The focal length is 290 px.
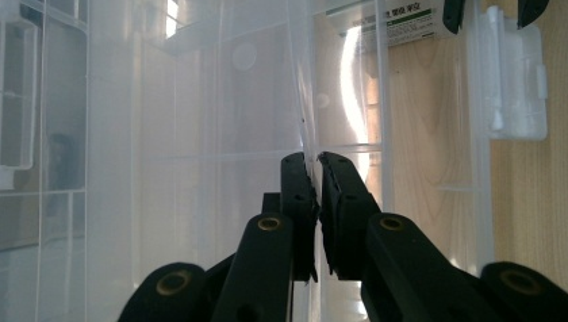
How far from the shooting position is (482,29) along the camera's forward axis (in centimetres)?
15.1

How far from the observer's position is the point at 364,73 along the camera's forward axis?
27.1 centimetres

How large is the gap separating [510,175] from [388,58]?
135 millimetres

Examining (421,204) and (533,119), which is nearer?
(533,119)

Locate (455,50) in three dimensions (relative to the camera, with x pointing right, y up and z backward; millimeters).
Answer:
(140, 90, -238)

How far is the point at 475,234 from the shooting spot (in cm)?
22.6

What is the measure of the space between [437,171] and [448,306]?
218 mm

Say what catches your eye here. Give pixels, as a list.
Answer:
- clear wall [304, 100]

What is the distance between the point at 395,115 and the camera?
25.9 cm

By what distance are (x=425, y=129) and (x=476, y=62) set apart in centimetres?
10.0

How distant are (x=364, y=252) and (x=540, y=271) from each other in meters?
0.211

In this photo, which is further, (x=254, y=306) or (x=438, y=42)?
(x=438, y=42)

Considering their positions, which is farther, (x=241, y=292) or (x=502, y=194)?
(x=502, y=194)

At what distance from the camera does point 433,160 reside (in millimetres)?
243

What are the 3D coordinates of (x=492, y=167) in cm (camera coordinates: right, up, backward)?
(16.0, -0.5, -22.3)

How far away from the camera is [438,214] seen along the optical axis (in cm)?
24.0

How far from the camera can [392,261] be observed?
61 millimetres

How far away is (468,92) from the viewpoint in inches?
9.16
